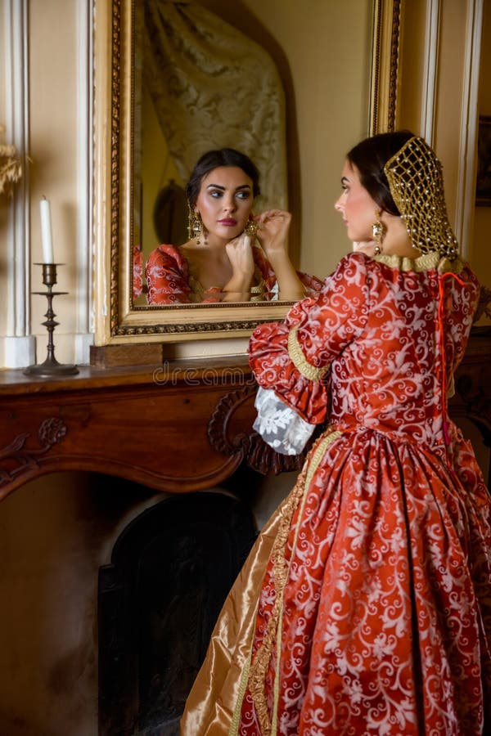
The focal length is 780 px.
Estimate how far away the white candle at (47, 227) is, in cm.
157.6
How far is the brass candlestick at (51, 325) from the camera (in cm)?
162.7
